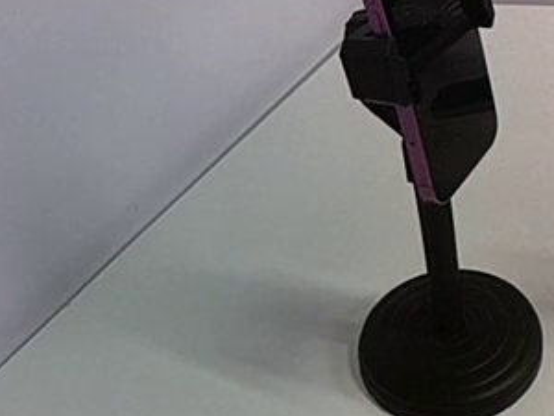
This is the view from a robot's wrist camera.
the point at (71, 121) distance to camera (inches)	20.6
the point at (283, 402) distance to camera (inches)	14.6
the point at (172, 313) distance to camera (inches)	18.3
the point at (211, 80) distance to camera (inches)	26.1
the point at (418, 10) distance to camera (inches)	9.3
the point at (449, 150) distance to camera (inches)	10.3
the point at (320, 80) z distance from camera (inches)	28.6
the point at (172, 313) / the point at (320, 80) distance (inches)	14.6
